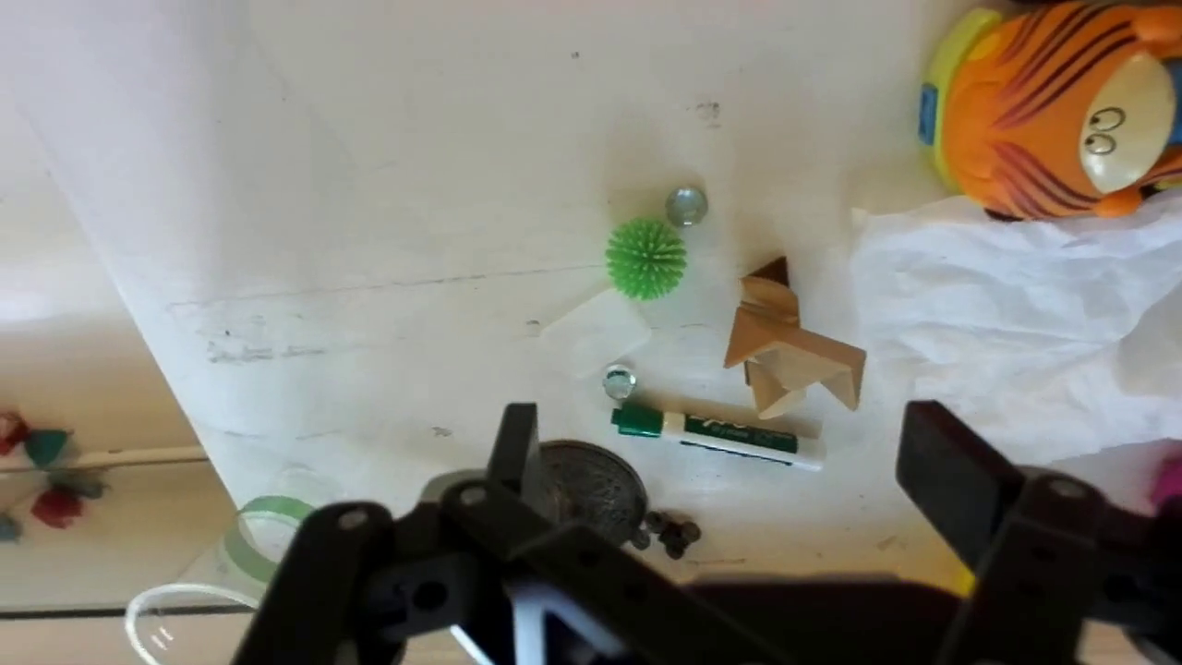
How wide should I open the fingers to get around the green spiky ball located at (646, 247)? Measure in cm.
About 3.6 cm
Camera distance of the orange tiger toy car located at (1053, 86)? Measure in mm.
About 235 mm
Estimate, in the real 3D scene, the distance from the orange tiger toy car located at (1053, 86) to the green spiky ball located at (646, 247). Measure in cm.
About 16.0 cm
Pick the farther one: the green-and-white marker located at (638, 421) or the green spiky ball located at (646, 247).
The green-and-white marker
